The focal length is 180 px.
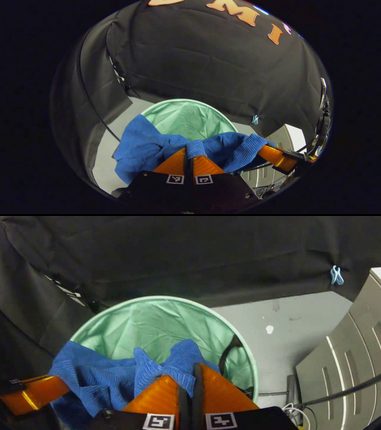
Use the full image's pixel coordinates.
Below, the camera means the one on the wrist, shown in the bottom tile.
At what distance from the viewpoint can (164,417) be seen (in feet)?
0.240

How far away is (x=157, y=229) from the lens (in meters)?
0.600

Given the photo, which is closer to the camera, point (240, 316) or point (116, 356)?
point (116, 356)

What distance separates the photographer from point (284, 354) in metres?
0.814

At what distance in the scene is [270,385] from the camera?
2.425 ft

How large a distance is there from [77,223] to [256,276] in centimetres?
96.8

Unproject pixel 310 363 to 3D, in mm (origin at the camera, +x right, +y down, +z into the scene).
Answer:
(439, 193, 512)

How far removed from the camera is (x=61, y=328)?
0.866 m

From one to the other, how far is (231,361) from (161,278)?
2.150ft

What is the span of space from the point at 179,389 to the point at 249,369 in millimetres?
224

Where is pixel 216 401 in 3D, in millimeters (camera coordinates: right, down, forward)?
(16, 55, 95)

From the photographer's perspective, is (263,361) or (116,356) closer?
(116,356)

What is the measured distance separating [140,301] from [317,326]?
983mm

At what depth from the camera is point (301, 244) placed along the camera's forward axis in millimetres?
673

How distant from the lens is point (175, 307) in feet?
1.342

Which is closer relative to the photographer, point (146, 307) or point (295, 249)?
point (146, 307)

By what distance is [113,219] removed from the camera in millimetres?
532
